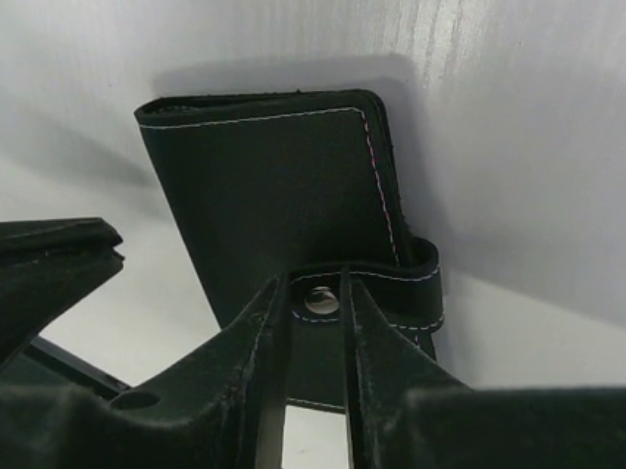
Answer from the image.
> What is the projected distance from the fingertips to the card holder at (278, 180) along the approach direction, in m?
0.019
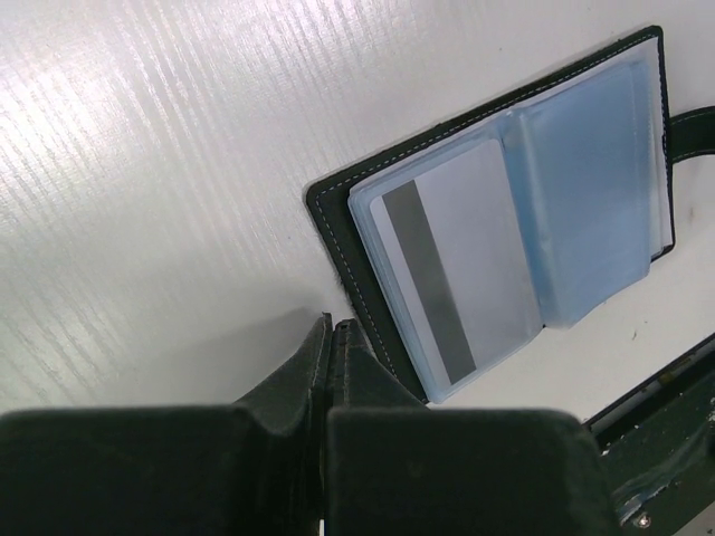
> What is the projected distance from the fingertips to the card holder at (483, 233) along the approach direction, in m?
0.032
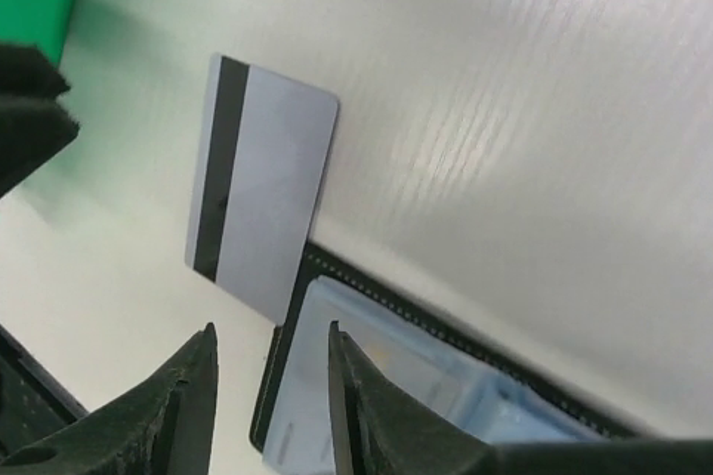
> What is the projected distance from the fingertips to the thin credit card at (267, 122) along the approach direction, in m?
0.080
